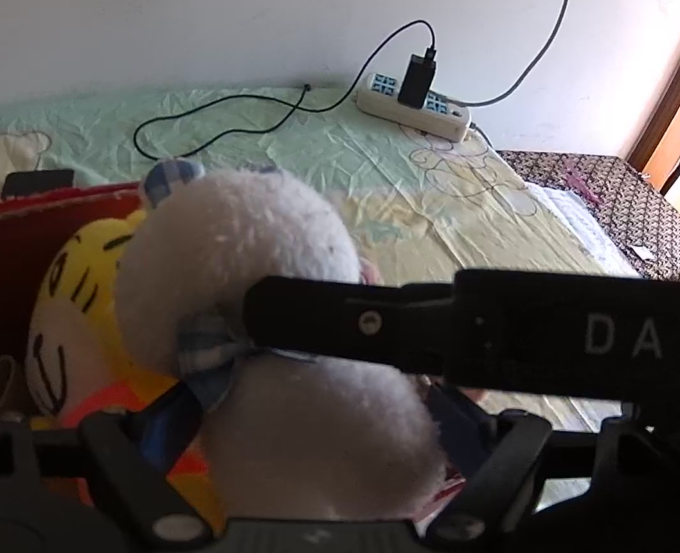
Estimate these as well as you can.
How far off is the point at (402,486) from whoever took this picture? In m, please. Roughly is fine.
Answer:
0.11 m
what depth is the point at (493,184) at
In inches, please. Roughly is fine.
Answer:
23 in
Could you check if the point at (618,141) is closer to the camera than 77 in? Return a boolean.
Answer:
True
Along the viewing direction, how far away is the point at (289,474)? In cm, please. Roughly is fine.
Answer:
11 cm
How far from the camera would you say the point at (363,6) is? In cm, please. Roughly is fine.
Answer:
61 cm
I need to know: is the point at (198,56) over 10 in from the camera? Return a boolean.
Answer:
True
